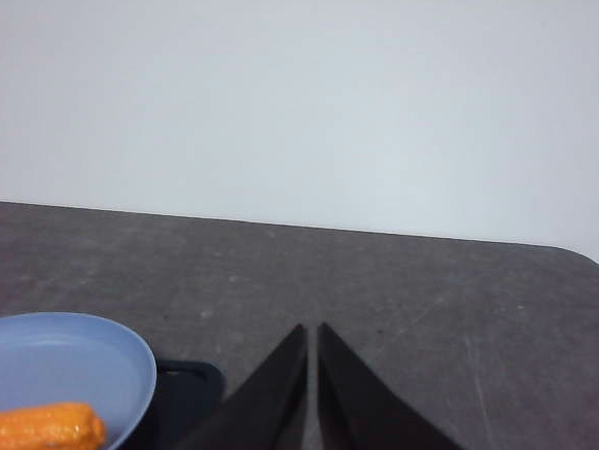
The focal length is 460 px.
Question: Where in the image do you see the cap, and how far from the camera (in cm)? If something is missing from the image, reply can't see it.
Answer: can't see it

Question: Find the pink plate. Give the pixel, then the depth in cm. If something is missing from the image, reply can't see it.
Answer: can't see it

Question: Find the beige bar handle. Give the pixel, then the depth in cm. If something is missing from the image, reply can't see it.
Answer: can't see it

